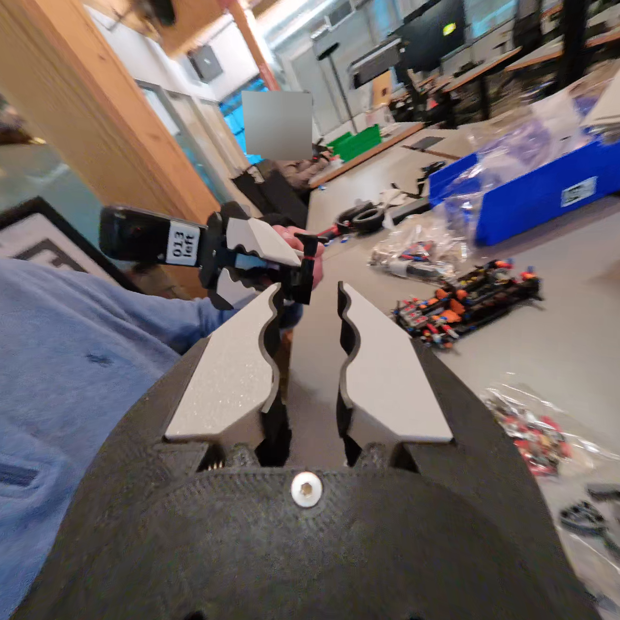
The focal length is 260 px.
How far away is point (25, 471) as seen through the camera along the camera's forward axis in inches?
7.77

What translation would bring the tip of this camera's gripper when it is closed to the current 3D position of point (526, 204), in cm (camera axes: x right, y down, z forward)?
(34.5, -15.3, 26.2)

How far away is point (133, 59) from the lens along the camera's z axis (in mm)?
3137

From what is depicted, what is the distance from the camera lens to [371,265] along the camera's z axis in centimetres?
60.9

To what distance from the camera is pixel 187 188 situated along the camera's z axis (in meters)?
0.632

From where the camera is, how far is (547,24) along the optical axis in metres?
4.177

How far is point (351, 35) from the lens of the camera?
4.833 meters

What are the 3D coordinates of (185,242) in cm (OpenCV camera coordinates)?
(-12.2, -6.6, 25.5)

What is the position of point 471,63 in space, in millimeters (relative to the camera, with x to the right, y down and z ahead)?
(2306, -3523, 3712)

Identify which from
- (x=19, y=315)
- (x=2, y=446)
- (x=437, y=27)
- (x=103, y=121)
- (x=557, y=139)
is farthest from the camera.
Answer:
(x=437, y=27)

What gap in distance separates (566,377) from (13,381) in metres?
0.511

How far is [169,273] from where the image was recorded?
697 millimetres

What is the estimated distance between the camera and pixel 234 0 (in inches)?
141.42

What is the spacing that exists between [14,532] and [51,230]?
0.619 m

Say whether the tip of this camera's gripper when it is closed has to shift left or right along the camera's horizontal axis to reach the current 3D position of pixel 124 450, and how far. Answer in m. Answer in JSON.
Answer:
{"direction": "left", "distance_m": 0.043}

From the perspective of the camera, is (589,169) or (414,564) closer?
(414,564)

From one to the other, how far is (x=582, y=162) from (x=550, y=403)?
37.0cm

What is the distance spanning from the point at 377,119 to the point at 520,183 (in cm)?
208.1

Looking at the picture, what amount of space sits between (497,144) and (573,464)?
0.422m

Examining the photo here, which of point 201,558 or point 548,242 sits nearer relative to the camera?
point 201,558

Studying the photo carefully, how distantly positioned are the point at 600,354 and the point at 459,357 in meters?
0.124

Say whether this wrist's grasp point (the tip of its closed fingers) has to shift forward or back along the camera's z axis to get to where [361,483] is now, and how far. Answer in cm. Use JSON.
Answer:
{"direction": "back", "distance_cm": 10.2}

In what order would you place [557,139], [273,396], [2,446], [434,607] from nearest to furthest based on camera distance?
[434,607] → [273,396] → [2,446] → [557,139]

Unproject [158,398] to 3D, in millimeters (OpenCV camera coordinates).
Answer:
(-41, 24, 71)

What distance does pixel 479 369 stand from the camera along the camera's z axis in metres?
0.306

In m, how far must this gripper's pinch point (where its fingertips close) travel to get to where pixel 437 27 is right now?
7.109

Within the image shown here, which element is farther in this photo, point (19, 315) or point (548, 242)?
point (548, 242)
